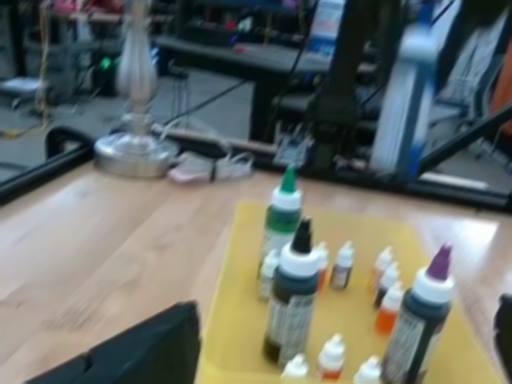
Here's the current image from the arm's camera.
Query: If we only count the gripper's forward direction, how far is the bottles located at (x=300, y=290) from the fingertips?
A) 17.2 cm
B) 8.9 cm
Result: A) 17.2 cm
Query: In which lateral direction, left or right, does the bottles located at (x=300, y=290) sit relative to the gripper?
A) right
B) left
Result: B) left
